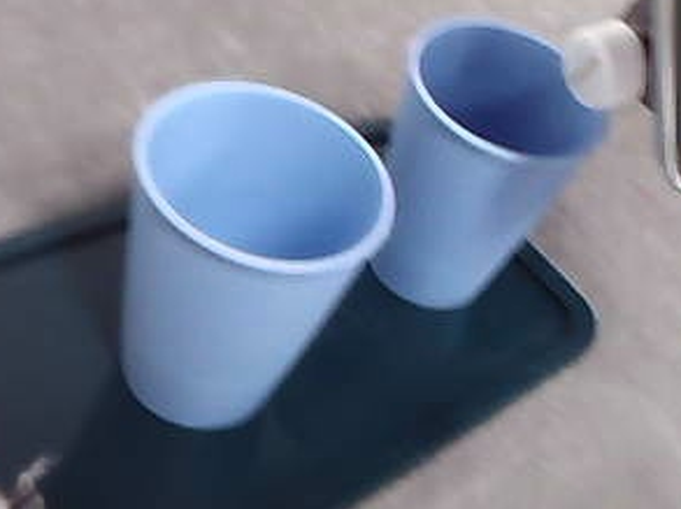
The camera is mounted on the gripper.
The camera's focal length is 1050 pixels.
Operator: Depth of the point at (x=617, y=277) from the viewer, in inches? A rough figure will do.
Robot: 21
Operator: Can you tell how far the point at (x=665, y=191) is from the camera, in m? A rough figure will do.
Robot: 0.59
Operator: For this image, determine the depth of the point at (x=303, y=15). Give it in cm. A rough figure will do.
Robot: 60
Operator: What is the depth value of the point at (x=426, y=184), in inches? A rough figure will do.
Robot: 17
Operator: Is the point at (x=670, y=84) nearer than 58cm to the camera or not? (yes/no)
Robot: yes
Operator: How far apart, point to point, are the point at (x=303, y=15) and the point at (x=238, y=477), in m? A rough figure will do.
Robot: 0.30
